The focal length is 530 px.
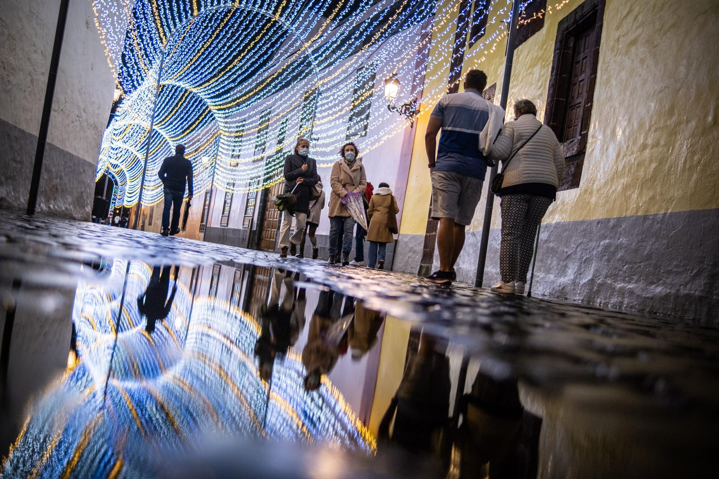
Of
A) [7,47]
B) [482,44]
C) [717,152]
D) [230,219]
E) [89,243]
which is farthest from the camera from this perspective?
[230,219]

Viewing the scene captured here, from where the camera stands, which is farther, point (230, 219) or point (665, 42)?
point (230, 219)

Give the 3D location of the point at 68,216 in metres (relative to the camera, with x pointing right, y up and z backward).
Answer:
(-5.00, 0.39, -9.12)

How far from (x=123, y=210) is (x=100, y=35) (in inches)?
1444

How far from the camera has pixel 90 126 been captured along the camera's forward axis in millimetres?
9766

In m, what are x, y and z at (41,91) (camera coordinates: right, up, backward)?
(-4.45, 2.06, -7.42)

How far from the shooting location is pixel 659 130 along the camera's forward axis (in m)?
4.86

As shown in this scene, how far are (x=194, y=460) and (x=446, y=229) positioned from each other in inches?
180

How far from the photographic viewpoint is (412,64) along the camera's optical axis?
1223 centimetres

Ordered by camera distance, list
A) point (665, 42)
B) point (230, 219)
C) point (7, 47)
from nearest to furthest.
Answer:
point (665, 42), point (7, 47), point (230, 219)

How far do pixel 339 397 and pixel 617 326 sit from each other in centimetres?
228

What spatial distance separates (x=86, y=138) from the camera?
31.5 ft

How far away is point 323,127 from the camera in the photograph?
15.6 metres

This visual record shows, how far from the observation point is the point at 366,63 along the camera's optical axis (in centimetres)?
1400

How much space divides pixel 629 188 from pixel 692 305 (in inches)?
56.7

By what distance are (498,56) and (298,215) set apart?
168 inches

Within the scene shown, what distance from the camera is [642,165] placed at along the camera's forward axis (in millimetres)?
5012

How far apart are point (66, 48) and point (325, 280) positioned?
24.1 feet

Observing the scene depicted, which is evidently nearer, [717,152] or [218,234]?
[717,152]

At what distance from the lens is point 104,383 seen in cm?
53

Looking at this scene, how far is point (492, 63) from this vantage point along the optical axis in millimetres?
9031

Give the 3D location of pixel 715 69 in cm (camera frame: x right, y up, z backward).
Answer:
(291, 139, -435)

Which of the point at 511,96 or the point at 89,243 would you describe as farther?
the point at 511,96
